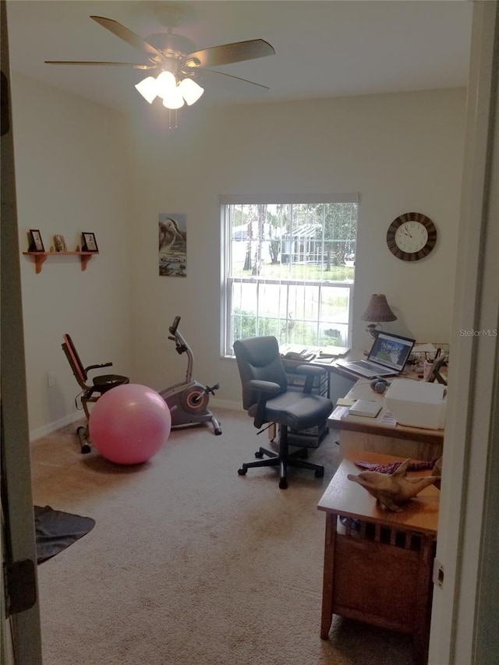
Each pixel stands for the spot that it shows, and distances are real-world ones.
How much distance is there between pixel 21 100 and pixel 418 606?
402 centimetres

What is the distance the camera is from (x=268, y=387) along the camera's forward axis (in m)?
3.34

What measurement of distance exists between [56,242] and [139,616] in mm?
2979

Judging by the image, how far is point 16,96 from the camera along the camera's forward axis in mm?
3697

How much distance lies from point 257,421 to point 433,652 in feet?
8.07

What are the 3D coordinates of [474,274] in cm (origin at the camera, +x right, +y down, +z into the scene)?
(37, -9, 83)

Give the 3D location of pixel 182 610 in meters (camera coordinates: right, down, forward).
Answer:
(-0.30, 1.23, 2.27)

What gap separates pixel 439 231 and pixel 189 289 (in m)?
2.31

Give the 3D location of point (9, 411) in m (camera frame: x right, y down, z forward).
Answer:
(-0.38, 0.13, 0.81)

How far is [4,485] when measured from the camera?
0.82 meters

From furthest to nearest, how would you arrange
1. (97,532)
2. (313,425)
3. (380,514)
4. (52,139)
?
(52,139) > (313,425) > (97,532) > (380,514)

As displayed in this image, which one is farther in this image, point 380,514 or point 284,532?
point 284,532

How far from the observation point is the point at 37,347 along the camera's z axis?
4.08m

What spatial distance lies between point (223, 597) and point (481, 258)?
2087 mm

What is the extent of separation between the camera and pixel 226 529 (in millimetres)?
2881

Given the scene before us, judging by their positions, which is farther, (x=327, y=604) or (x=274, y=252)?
(x=274, y=252)

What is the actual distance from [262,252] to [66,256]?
1.71 meters

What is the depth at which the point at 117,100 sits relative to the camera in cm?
440

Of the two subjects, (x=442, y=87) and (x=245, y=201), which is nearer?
(x=442, y=87)

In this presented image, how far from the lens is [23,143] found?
3.80m

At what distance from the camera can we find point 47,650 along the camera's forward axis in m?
2.04

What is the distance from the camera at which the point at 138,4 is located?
8.38 ft

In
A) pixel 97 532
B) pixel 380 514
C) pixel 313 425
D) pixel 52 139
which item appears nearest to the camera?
pixel 380 514
